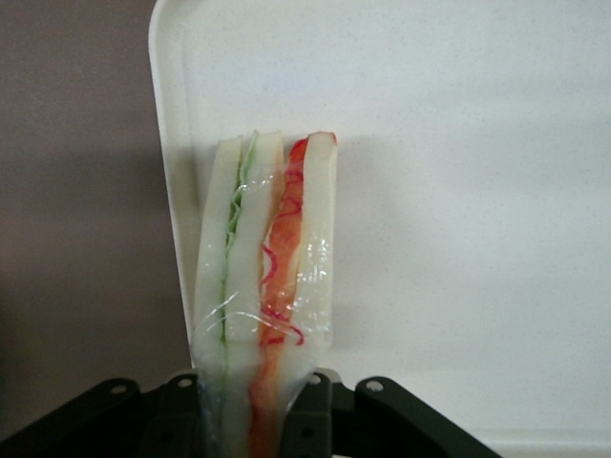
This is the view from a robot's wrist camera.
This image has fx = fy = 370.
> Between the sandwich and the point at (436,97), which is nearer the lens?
The sandwich is closest.
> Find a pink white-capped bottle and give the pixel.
I can't spot any pink white-capped bottle.
